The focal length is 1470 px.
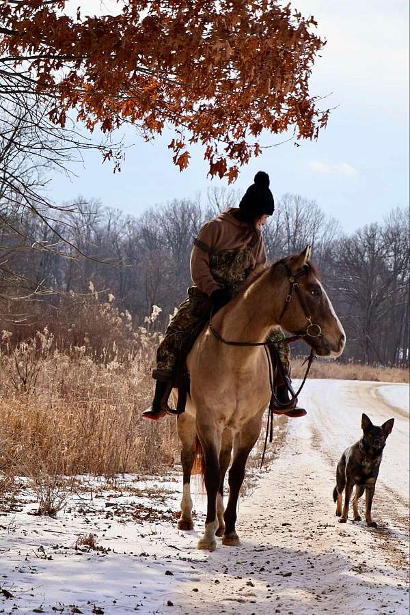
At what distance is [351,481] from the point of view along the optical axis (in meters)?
16.0

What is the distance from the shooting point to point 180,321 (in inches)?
517

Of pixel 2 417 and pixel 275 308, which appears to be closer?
pixel 275 308

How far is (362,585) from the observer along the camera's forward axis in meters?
10.5

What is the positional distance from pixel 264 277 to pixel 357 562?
2.46m

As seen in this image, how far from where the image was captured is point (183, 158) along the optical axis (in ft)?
41.9

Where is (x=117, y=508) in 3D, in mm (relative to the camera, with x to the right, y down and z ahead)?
(-836, 1931, 14109)

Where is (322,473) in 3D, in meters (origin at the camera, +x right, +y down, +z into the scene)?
(1.71, 2.43, 21.47)

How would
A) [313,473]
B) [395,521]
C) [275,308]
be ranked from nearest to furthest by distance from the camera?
[275,308], [395,521], [313,473]

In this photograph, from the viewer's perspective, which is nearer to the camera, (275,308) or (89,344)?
(275,308)

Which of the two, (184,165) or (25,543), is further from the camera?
(184,165)

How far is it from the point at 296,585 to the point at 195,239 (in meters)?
4.02

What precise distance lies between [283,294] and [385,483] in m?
11.6

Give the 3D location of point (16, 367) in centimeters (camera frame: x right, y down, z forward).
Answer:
(-272, 86, 2114)

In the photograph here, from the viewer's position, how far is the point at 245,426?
12148mm

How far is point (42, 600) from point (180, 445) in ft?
42.8

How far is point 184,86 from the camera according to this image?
483 inches

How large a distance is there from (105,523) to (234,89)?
12.8 feet

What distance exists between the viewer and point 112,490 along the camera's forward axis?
1596cm

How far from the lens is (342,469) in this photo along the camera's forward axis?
16453 millimetres

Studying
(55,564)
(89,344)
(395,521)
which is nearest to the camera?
(55,564)

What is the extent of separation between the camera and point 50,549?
10.4 meters

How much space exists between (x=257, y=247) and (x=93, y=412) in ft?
19.6
